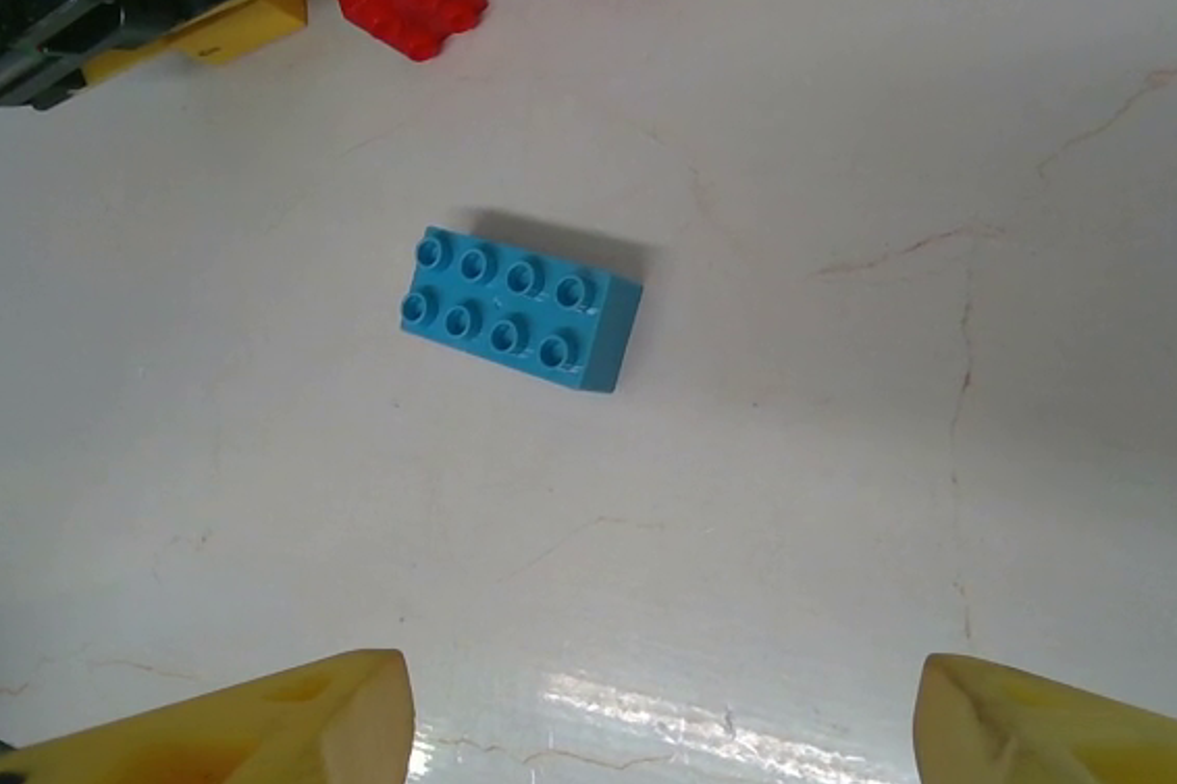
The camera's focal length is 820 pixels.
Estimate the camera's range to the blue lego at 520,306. About 22.0 centimeters.
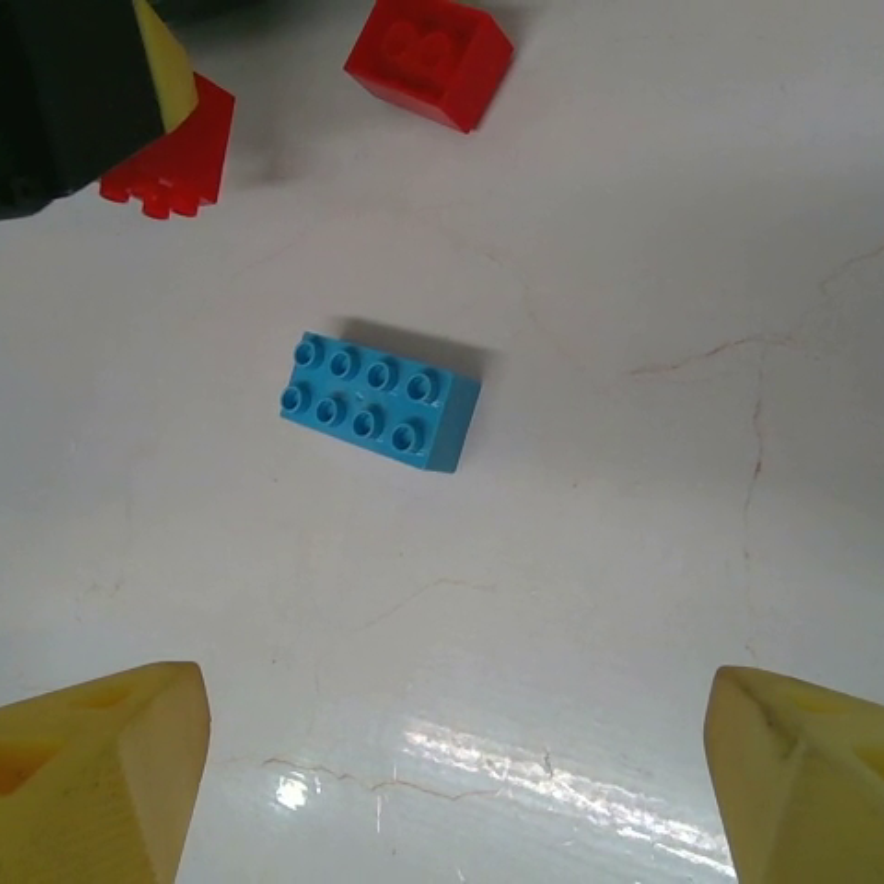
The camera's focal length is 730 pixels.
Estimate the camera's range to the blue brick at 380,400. About 23.3 centimeters.
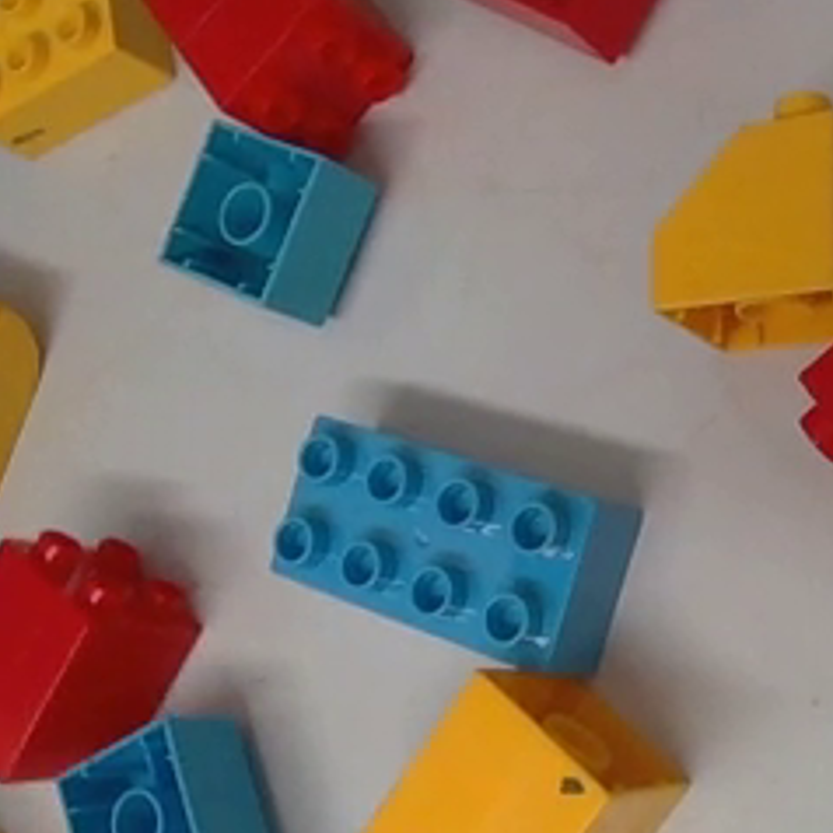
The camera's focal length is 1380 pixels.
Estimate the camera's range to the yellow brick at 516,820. About 21.6 centimeters.
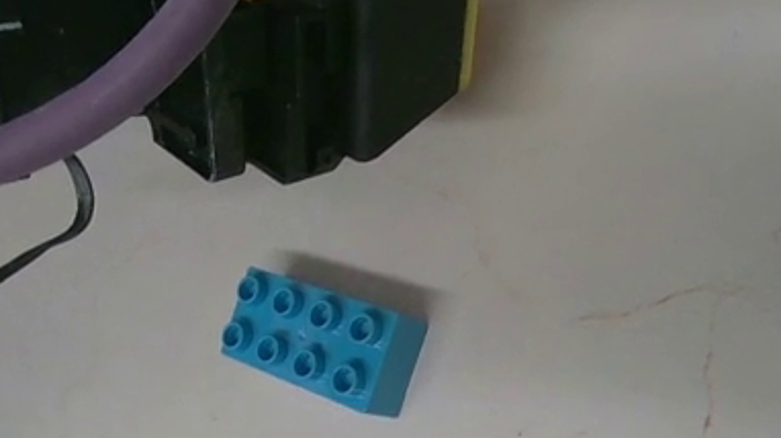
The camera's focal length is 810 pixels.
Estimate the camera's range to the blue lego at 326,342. About 25.1 centimeters.
